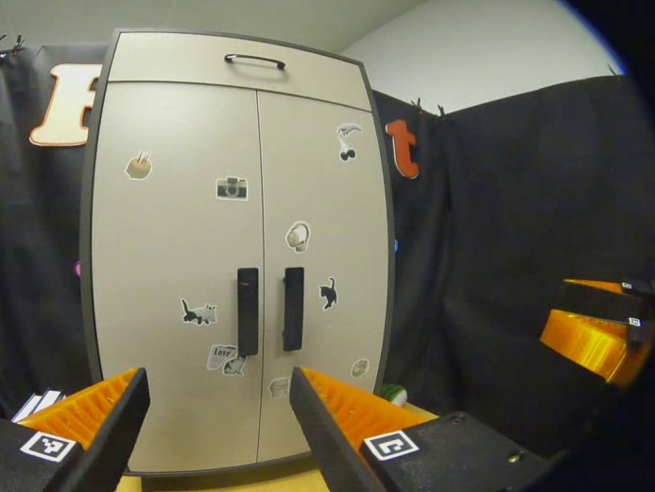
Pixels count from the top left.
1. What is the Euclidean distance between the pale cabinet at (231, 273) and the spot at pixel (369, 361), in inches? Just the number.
12.5
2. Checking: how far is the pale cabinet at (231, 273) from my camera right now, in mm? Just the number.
392
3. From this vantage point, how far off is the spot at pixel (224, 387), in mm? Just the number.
387
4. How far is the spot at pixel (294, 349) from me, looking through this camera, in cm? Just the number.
42.5
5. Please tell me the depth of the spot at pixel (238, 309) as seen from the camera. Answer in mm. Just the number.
387
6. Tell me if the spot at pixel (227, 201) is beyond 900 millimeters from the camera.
no
